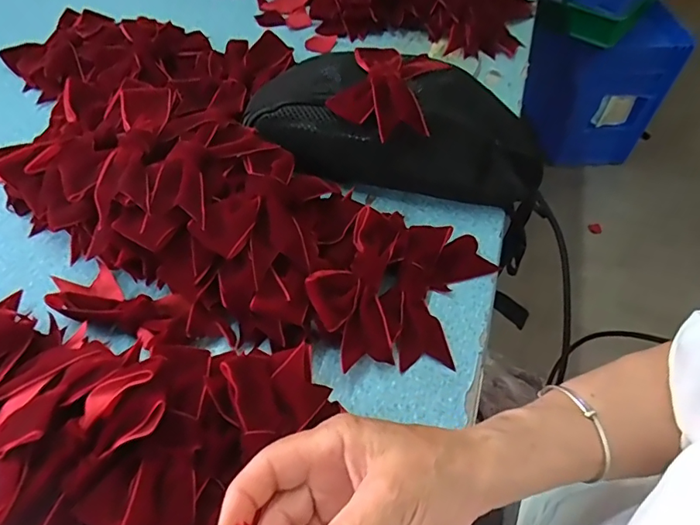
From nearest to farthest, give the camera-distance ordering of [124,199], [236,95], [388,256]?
[124,199] < [388,256] < [236,95]

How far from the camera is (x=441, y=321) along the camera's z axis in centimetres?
38.8

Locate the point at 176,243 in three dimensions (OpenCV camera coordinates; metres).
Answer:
(-0.123, -0.013, 0.344)

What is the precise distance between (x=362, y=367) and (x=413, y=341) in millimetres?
44

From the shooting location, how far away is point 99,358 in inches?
11.83

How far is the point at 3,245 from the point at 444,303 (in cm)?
37.8

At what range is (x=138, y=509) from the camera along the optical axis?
257mm

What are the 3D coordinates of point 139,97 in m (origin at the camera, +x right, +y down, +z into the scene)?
(-0.175, -0.138, 0.406)

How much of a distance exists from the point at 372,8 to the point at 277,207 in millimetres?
380

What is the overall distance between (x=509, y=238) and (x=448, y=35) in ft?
0.913

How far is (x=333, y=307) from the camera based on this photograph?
34.1 cm

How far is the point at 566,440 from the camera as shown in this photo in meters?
0.278

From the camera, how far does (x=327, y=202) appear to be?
40.1 centimetres

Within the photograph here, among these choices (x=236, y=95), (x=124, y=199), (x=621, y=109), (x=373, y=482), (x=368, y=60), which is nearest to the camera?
(x=373, y=482)

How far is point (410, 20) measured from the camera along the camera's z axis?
0.618 metres

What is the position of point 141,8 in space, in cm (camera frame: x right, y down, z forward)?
(-27.3, -33.2, 63.8)

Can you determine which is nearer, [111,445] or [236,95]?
[111,445]

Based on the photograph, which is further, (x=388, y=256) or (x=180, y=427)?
(x=388, y=256)

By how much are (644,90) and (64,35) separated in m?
1.229

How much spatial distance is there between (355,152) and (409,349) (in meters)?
0.180

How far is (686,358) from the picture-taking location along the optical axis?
11.33 inches

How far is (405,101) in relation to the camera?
0.408 m

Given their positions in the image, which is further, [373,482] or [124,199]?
[124,199]
